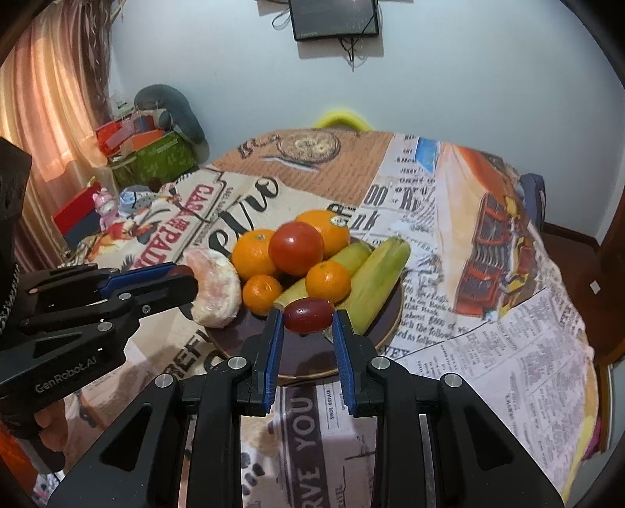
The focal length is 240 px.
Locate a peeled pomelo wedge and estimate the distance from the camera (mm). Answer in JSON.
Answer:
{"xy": [216, 289], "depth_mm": 211}

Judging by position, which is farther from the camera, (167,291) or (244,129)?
(244,129)

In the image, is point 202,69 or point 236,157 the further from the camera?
point 202,69

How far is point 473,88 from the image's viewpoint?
70.8 centimetres

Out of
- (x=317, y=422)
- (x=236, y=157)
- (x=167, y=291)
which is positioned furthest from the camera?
(x=236, y=157)

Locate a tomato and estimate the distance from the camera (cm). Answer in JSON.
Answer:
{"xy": [295, 248], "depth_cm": 19.4}

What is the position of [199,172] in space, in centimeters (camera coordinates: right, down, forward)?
(-20.7, -16.9, 42.2)

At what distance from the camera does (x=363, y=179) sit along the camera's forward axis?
399 mm

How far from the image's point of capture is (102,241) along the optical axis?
303 millimetres

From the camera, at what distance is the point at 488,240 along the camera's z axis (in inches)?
9.95

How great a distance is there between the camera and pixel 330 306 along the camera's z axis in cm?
12.1

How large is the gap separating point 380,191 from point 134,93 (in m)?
1.955

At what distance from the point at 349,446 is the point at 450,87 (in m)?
1.297

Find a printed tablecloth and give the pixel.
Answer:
(507, 351)

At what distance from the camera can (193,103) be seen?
1.168 metres

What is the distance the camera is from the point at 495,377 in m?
0.136

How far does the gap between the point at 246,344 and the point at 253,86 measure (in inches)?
54.25

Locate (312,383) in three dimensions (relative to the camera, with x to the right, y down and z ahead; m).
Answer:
(0.006, 0.095, 0.167)

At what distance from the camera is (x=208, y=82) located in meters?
1.054

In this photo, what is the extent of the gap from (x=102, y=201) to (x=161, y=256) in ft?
2.262
